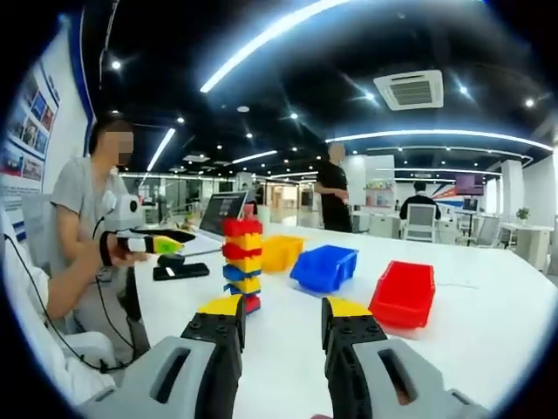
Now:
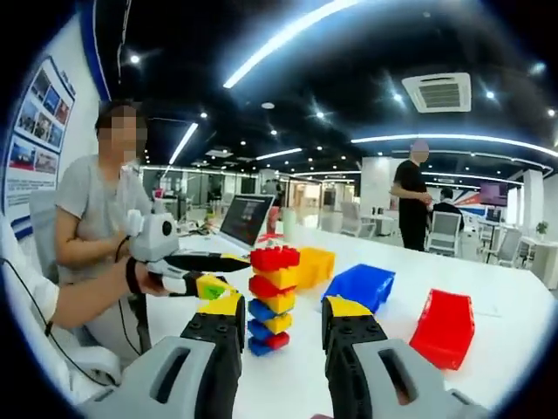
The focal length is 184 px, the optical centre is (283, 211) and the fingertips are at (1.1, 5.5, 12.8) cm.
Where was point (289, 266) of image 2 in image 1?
[254, 232]
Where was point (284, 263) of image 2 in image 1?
[249, 229]
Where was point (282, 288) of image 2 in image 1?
[247, 250]
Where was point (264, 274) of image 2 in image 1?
[233, 240]
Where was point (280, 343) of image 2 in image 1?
[252, 306]
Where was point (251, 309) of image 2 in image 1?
[225, 273]
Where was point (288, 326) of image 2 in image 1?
[257, 288]
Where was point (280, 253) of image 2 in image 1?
[246, 221]
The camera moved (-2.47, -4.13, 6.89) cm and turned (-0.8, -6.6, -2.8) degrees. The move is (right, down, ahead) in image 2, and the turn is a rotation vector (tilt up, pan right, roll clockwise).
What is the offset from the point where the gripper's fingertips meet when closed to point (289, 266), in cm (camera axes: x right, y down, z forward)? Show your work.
Match in image 1: (254, 232)
Lens distortion: small
Corrected for the turn = (254, 232) rotated by (0.8, 6.6, 2.8) degrees = (275, 228)
Shift in y = 228 − 266 = -38 px
Pixels from centre = 228 − 211 = 17 px
Depth = (focal length × move down − pixels from centre × move ahead) ÷ shift = (184 × (-4.13) − 17 × 6.89) ÷ (-38) = (-759.92 − 117.13) ÷ (-38) = -877.05 ÷ (-38) = 23.1 cm
Right of the camera ≈ 0.9 cm
Down from the camera ≈ 7.2 cm
Offset = (right, down, depth) − fingertips = (0.9, 7.2, 23.1) − (1.1, 5.5, 12.8) = (-0.2, 1.7, 10.3) cm
Between the fingers? no
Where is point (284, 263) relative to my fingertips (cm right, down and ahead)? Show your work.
Match in image 1: (249, 229)
Lens distortion: small
Corrected for the turn = (249, 229) rotated by (0.8, 6.6, 2.8) degrees = (270, 225)
Shift in y = 225 − 263 = -38 px
Pixels from centre = 225 − 211 = 14 px
Depth = (focal length × move down − pixels from centre × move ahead) ÷ shift = (184 × (-4.13) − 14 × 6.89) ÷ (-38) = (-759.92 − 96.46) ÷ (-38) = -856.38 ÷ (-38) = 22.5 cm
Right of the camera ≈ 0.2 cm
Down from the camera ≈ 6.5 cm
Offset = (right, down, depth) − fingertips = (0.2, 6.5, 22.5) − (1.1, 5.5, 12.8) = (-0.9, 1.0, 9.7) cm
Between the fingers? no
